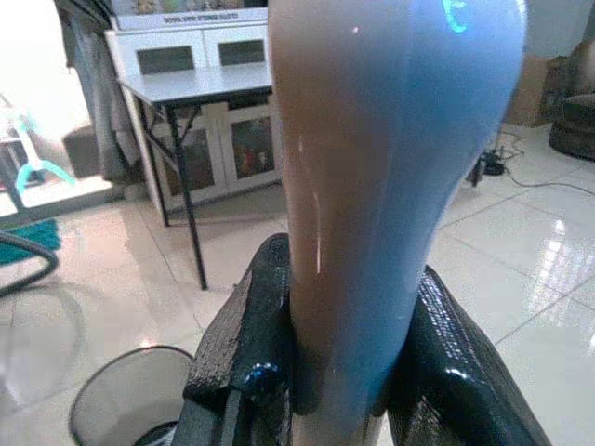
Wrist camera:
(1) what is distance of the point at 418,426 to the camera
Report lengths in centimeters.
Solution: It's 6.2 centimeters away.
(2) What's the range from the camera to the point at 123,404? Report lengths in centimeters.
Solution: 76.9 centimeters or so.
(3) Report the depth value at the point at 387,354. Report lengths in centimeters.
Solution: I'd say 6.1 centimeters.
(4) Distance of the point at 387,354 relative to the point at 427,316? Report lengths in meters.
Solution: approx 0.010 meters
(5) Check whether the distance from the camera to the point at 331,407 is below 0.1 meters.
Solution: yes
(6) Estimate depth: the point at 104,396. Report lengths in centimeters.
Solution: It's about 76.4 centimeters away.
